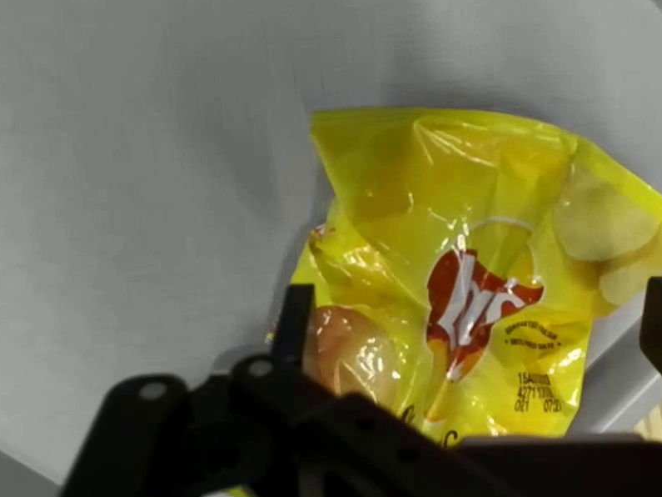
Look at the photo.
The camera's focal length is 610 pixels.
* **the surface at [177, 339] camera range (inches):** 8.7
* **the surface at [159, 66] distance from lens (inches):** 7.5
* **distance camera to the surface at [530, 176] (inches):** 6.7
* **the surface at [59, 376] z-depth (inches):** 8.8
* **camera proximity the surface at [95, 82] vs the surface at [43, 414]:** surface at [95, 82]
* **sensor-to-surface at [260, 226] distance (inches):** 8.2
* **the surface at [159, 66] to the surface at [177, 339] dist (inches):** 3.7
